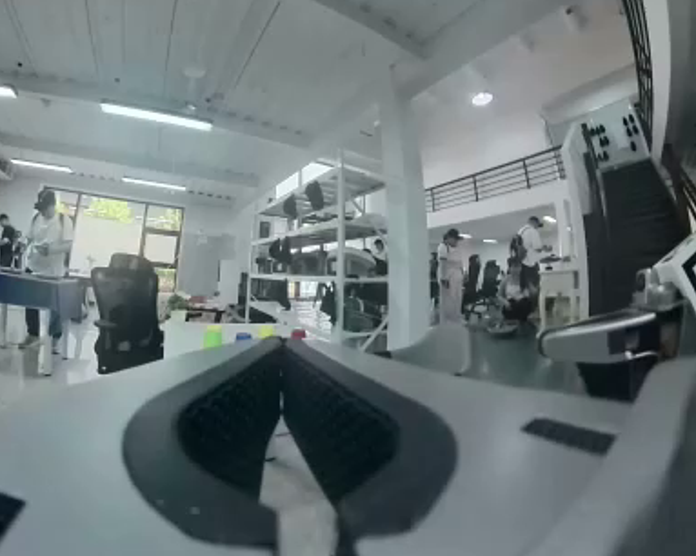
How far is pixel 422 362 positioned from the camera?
153.5cm

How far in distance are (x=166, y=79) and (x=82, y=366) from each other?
9.672 feet

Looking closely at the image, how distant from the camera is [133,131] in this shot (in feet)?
8.592

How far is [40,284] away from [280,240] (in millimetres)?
2169

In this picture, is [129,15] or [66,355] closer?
[129,15]

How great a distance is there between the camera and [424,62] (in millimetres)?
1894

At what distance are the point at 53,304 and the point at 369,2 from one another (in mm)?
3315

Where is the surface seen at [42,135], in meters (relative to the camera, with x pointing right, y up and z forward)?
(-4.501, 1.893, 2.112)

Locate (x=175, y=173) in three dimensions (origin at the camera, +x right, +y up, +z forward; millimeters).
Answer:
(-2879, 1684, 3772)

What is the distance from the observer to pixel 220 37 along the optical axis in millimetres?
1484

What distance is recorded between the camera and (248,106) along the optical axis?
2.522 m

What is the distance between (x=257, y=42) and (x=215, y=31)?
36.7cm

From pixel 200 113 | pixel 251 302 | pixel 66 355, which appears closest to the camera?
pixel 66 355

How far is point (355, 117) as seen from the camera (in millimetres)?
2575

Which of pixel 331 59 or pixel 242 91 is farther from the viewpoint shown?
pixel 242 91

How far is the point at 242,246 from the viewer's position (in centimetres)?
532.3

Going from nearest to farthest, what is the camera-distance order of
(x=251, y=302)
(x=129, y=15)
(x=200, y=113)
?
(x=129, y=15) < (x=200, y=113) < (x=251, y=302)

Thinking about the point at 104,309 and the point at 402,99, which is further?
the point at 402,99

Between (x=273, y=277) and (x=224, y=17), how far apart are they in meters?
2.434

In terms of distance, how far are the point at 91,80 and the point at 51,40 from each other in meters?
0.653

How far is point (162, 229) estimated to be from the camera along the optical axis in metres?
4.281

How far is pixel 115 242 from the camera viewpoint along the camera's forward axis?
149.55 inches

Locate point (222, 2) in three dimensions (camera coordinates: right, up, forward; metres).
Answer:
(-0.784, 1.915, 1.167)
